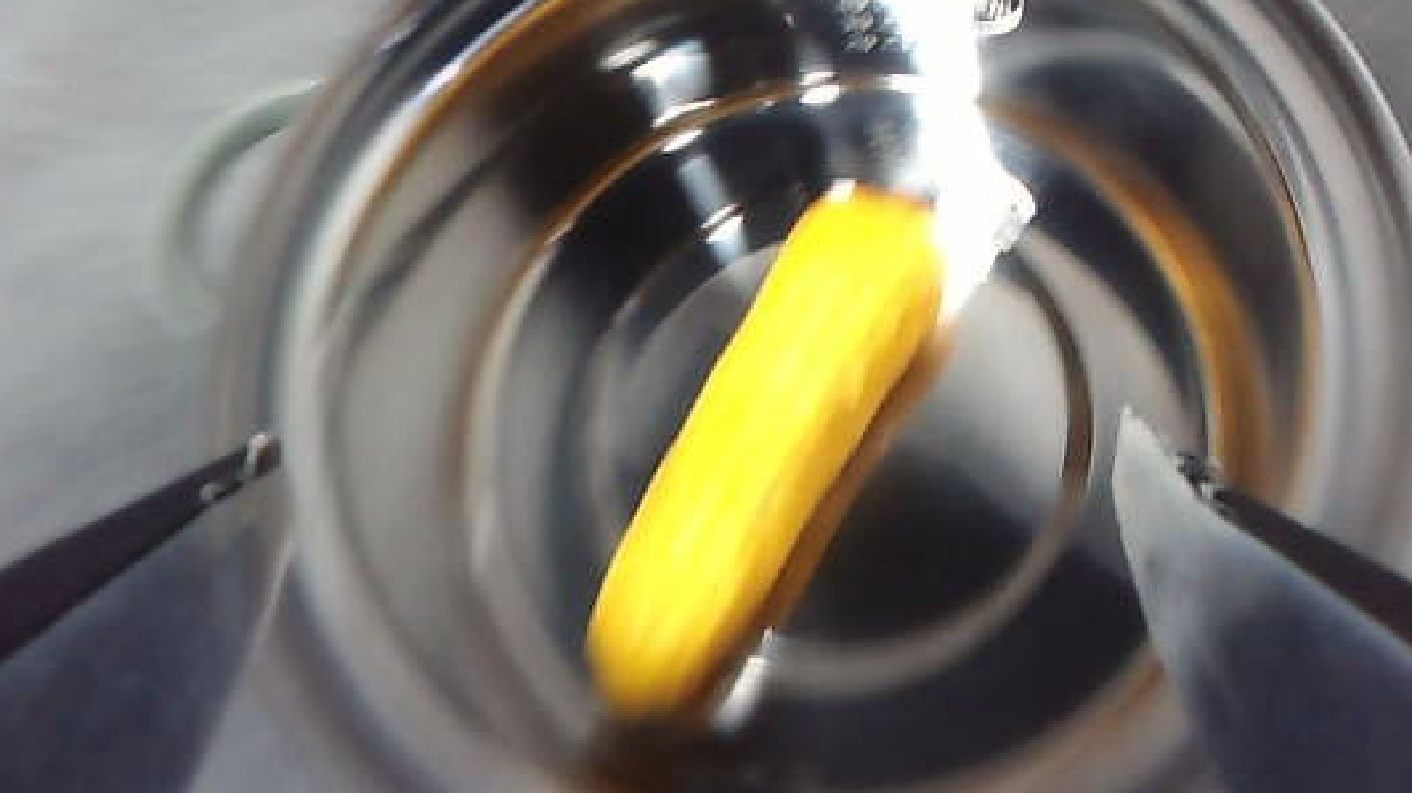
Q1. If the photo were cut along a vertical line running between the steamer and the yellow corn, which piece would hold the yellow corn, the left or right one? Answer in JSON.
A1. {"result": "right"}

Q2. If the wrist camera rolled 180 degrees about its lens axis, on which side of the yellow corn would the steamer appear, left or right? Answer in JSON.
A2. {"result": "right"}

